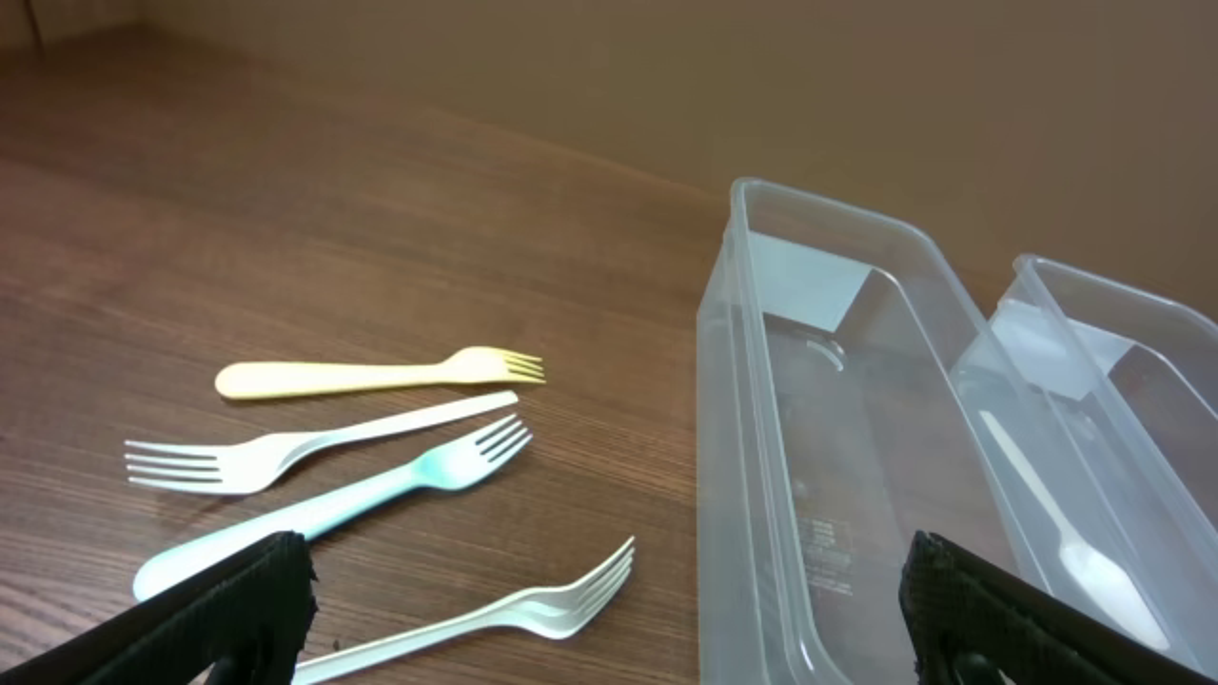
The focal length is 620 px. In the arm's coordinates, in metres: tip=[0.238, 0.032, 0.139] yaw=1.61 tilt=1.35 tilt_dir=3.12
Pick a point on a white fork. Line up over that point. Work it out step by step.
White fork: pixel (552, 611)
Where the gripper would land: below the image
Gap right in the image ≈ 0.017 m
Gap up in the image ≈ 0.069 m
Image right, in the arm's axes = (cos(yaw), sin(yaw)) = (cos(1.61), sin(1.61)) = (-0.039, 0.999)
Image up, in the arm's axes = (-sin(yaw), cos(yaw)) = (-0.999, -0.039)
Move = gap right × image right + gap up × image up = 0.017 × (-0.039, 0.999) + 0.069 × (-0.999, -0.039) = (-0.070, 0.014) m
Goal = tip + move = (0.238, 0.032) + (-0.070, 0.014) = (0.168, 0.046) m
Length of the move = √((-0.070)² + 0.014²) = 0.071 m
Lined up to begin with (within 0.02 m)? 0.071 ≥ 0.02, so no
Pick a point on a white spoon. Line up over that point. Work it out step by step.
White spoon: pixel (1097, 573)
Where the gripper would land: below the image
Gap right in the image ≈ 0.222 m
Gap up in the image ≈ 0.077 m
Image right, in the arm's axes = (cos(yaw), sin(yaw)) = (cos(1.61), sin(1.61)) = (-0.039, 0.999)
Image up, in the arm's axes = (-sin(yaw), cos(yaw)) = (-0.999, -0.039)
Move = gap right × image right + gap up × image up = 0.222 × (-0.039, 0.999) + 0.077 × (-0.999, -0.039) = (-0.086, 0.219) m
Goal = tip + move = (0.238, 0.032) + (-0.086, 0.219) = (0.152, 0.251) m
Length of the move = √((-0.086)² + 0.219²) = 0.235 m
Lined up to begin with (within 0.02 m)? 0.235 ≥ 0.02, so no
